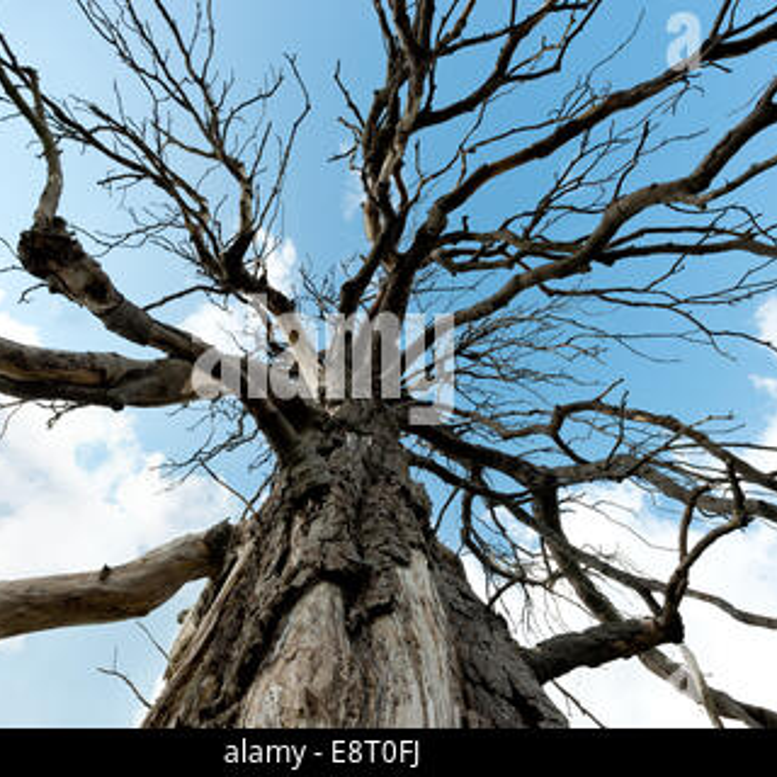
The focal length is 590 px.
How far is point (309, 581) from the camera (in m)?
1.548
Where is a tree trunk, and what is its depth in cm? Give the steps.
Location: (346, 613)
Edge pixels: (200, 603), (506, 627)
Apparent size = √((506 − 200)² + (627 − 603)²) = 307 px
True size ≈ 80.0 cm
Distance = focal length × true size ÷ apparent size = 590 × 80.0 ÷ 307 = 153.7 cm
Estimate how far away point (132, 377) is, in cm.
211.6
